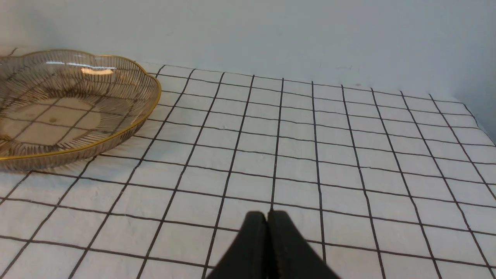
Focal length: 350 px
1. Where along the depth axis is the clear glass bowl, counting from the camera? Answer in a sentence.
The clear glass bowl sits about 463 mm away.
